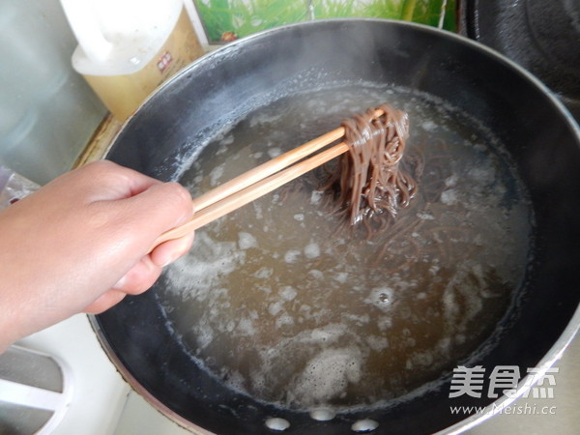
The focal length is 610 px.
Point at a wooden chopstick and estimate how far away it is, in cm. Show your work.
Location: (258, 183)
Edge pixels: (150, 250), (382, 113)
Span in the image = sqrt((382 - 150)^2 + (250 - 113)^2) = 269 px
Physical span ≈ 17.0 cm
Depth = focal length * physical span / span in the image = 610 * 17.0 / 269 = 38.6 cm
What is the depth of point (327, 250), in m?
0.431
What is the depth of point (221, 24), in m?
0.573
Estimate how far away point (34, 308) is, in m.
0.316
